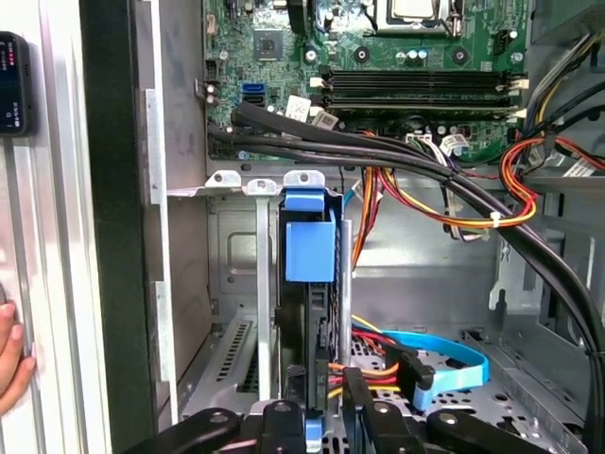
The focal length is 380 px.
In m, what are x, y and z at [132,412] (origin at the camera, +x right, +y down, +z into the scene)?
(-0.071, 0.076, 0.155)

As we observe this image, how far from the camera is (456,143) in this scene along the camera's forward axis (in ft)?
0.918

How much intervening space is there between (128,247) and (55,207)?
22.8 centimetres

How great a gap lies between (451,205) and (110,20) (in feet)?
0.701

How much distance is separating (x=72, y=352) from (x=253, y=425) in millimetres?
311

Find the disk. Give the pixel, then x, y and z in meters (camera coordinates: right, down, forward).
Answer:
[310, 253], at (0.003, 0.010, 0.162)

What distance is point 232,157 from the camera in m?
0.293

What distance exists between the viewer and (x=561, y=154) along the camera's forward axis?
0.920ft

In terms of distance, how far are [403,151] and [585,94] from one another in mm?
154

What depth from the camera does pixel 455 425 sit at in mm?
100

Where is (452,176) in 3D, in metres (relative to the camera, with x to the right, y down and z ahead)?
(0.094, -0.035, 0.234)

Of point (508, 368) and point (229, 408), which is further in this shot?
point (508, 368)

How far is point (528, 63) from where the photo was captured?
0.293 metres

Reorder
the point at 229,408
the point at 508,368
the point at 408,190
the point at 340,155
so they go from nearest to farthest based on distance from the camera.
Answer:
the point at 229,408
the point at 340,155
the point at 508,368
the point at 408,190

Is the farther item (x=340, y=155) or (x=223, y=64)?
(x=223, y=64)

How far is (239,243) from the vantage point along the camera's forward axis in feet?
1.050

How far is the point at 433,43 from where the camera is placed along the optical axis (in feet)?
0.928

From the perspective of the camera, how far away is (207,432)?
9.5 centimetres
